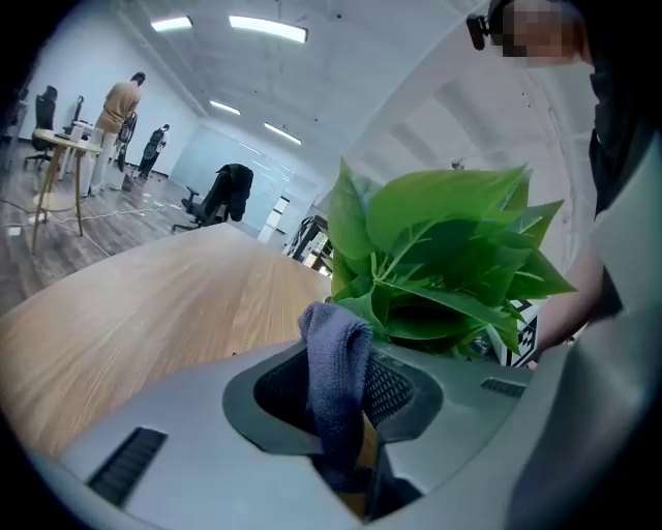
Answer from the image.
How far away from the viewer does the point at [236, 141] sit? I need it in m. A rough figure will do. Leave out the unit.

3.8

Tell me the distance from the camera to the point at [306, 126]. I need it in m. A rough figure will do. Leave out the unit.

3.5

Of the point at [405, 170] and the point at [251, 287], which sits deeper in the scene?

point at [405, 170]

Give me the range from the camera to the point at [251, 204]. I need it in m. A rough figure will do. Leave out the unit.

4.7

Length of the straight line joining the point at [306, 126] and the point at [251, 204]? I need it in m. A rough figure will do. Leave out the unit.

2.9

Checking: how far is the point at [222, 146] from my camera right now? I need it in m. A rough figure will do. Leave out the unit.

3.7

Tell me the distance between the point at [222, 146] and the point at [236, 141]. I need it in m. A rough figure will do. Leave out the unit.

0.5

